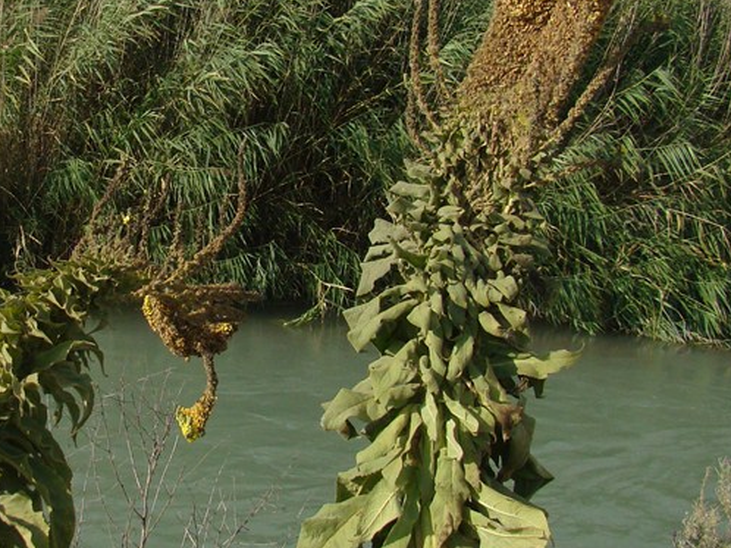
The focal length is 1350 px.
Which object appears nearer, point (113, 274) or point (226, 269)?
point (113, 274)

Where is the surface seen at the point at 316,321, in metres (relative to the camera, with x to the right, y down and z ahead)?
(-0.36, 0.34, 9.71)

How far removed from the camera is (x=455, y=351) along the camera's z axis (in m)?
2.64

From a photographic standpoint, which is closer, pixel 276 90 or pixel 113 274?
pixel 113 274

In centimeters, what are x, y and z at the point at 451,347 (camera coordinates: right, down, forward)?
(17, 14, 269)

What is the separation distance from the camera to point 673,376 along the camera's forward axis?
9.31 metres

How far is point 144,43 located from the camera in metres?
9.60

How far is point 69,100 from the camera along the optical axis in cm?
935

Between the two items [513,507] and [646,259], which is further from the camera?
[646,259]

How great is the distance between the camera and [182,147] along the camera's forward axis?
9.15 m

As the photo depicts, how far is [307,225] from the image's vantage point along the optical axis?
32.1ft

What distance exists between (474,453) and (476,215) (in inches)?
18.5

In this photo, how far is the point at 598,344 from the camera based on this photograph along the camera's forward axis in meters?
10.0

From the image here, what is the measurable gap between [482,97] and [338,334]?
6822mm

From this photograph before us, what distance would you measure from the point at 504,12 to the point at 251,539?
3.36 m

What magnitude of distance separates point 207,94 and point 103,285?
22.2 feet

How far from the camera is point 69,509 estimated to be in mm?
2621

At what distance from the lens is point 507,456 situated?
8.92ft

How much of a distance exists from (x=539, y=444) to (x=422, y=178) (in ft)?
15.8

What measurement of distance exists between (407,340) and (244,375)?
18.1ft

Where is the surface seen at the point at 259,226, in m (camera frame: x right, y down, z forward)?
(-0.78, -0.34, 9.81)
